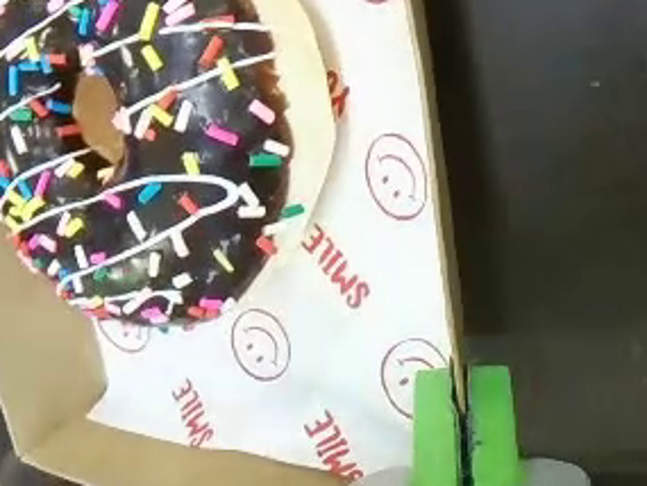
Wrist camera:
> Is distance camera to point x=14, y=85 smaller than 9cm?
No
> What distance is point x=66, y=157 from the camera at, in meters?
0.171m
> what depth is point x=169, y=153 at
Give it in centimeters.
15.8cm
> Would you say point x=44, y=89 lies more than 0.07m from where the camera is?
Yes
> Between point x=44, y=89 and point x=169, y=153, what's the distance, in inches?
1.4in
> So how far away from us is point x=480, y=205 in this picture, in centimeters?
19.0cm
